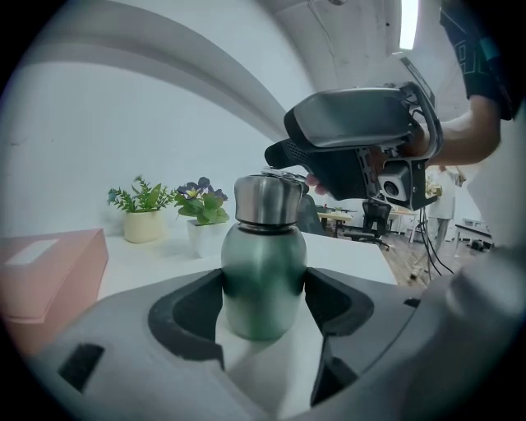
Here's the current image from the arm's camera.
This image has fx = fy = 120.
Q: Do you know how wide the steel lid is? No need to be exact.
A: 3 centimeters
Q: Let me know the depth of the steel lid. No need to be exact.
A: 7 centimeters
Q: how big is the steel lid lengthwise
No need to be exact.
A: 4 centimeters
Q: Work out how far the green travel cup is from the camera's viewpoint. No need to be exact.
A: 7 centimeters
